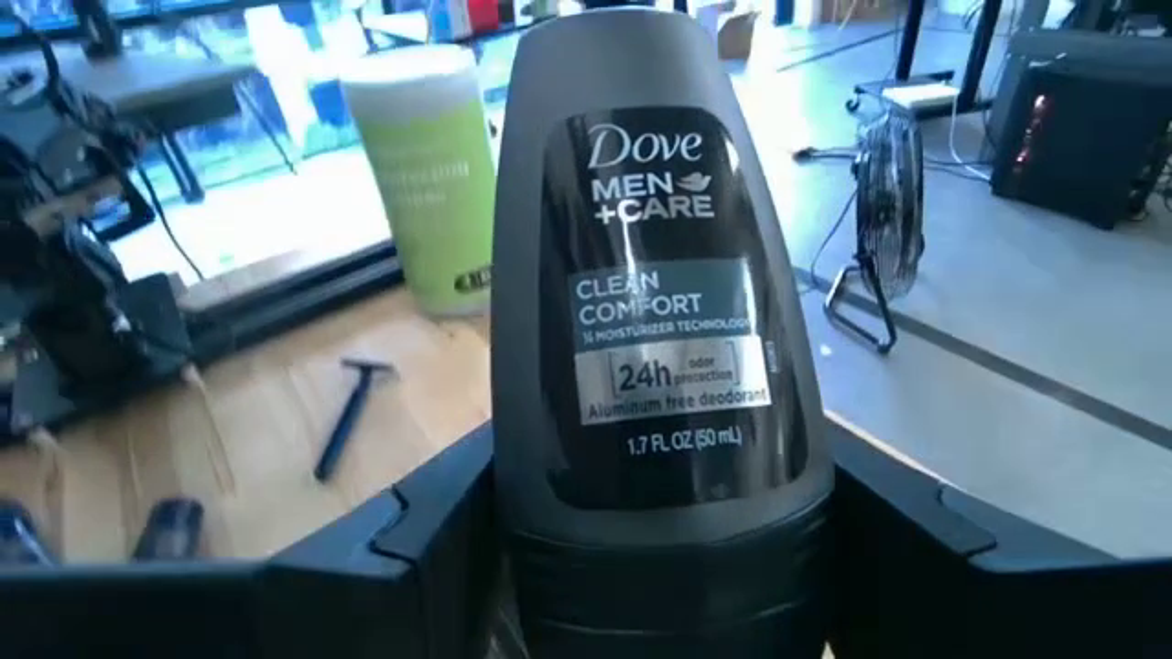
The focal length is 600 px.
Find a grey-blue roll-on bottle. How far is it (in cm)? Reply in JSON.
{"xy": [665, 469], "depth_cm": 6.9}
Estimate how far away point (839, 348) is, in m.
1.743
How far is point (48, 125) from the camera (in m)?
0.317
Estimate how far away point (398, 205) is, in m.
0.480
